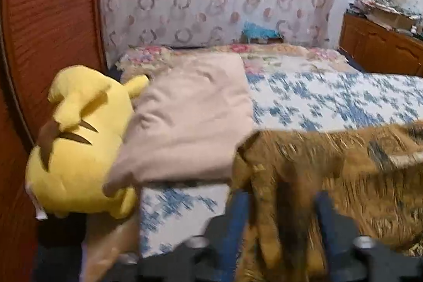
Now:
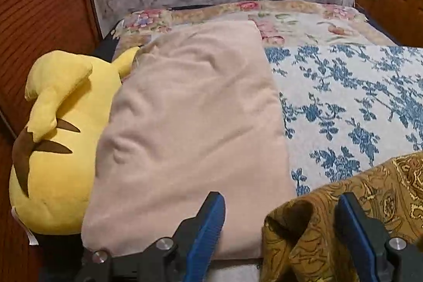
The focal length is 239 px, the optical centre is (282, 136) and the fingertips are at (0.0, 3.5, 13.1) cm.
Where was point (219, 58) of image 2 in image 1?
[214, 75]
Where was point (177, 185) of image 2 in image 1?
[182, 136]
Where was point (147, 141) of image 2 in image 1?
[164, 116]
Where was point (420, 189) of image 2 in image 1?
[344, 148]
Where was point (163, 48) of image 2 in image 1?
[174, 68]
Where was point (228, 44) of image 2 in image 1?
[220, 67]
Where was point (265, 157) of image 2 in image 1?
[238, 126]
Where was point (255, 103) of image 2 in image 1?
[235, 100]
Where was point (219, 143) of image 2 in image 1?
[211, 118]
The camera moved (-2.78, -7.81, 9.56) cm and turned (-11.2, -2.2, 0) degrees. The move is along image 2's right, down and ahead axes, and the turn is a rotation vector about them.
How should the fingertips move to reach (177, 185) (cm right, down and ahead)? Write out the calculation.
Same point in image 1: (182, 136)
Lens distortion: noticeable, but triangulation still works here
Corrected for the turn = (182, 136) rotated by (11.2, 2.2, 0) degrees = (191, 89)
Shift in y = 89 - 185 = -96 px
Pixels from centre = 89 - 136 = -47 px
Depth = (focal length · move down - pixels from centre · move ahead) / shift = (239 · (-7.81) - (-47) · 9.56) / (-96) = (-1866.59 - (-449.32)) / (-96) = -1417.27 / (-96) = 14.8 cm
Right of the camera ≈ -7.2 cm
Down from the camera ≈ 3.3 cm
Offset = (right, down, depth) - fingertips = (-7.2, 3.3, 14.8) - (0.0, 3.5, 13.1) = (-7.2, -0.2, 1.7) cm
If I closed now, would that point be between the fingertips? no
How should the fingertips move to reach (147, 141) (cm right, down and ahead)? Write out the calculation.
Same point in image 1: (164, 116)
Lens distortion: noticeable, but triangulation still works here
Corrected for the turn = (164, 116) rotated by (11.2, 2.2, 0) degrees = (171, 68)
Shift in y = 68 - 141 = -73 px
Pixels from centre = 68 - 136 = -68 px
Depth = (focal length · move down - pixels from centre · move ahead) / shift = (239 · (-7.81) - (-68) · 9.56) / (-73) = (-1866.59 - (-650.08)) / (-73) = -1216.51 / (-73) = 16.7 cm
Right of the camera ≈ -10.7 cm
Down from the camera ≈ 0.4 cm
Offset = (right, down, depth) - fingertips = (-10.7, 0.4, 16.7) - (0.0, 3.5, 13.1) = (-10.7, -3.1, 3.6) cm
If I closed now, would that point be between the fingertips? no
